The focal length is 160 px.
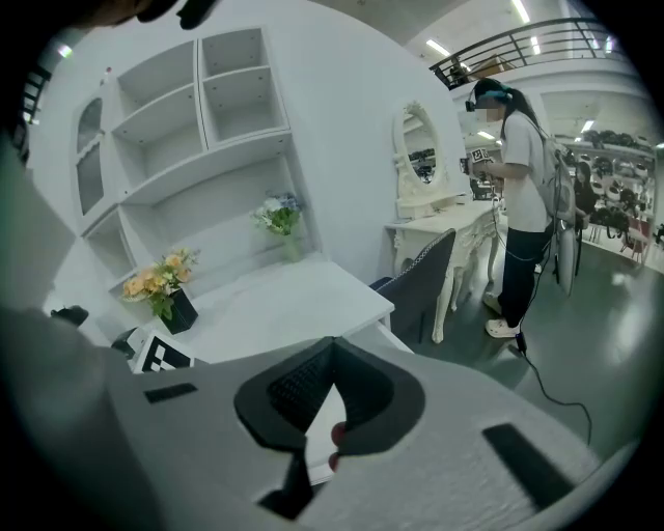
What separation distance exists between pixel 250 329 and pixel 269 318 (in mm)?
55

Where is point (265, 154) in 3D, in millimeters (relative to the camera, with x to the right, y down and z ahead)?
(-301, -462, 567)

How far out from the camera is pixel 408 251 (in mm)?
931

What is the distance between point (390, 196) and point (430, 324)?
0.999 metres

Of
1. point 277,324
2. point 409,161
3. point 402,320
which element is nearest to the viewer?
point 277,324

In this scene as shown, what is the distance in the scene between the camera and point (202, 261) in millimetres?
642

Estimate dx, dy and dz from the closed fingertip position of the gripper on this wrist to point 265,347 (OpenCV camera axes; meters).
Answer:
(-0.138, 0.129, 0.180)

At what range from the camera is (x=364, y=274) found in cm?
104.0

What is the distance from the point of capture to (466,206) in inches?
37.65

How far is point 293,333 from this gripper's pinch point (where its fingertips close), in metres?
0.245

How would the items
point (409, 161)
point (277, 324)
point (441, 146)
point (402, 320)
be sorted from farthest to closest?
point (441, 146) > point (409, 161) > point (402, 320) > point (277, 324)

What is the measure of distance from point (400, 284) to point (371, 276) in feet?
2.146

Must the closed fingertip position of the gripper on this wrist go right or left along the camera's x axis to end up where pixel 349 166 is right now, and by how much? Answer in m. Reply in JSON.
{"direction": "right", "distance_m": 0.087}

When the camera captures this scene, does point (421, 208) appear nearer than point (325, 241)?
No

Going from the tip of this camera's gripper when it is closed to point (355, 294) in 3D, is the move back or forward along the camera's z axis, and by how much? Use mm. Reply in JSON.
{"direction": "forward", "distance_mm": 287}

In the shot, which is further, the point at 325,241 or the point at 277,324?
the point at 325,241

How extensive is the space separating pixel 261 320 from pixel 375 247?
0.826 metres

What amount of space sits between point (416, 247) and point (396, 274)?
11.58 inches

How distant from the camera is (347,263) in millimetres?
958

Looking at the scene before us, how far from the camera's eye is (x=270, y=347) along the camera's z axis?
285 mm

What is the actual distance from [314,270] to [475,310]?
1.378 meters

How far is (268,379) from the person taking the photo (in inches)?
1.98

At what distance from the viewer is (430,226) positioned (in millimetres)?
743

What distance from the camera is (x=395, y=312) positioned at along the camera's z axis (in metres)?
0.482

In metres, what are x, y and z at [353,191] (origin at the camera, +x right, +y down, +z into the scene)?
(0.105, -0.397, 0.848)

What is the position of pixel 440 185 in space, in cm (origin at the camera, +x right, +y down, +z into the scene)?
(86.3, -62.1, 106.8)
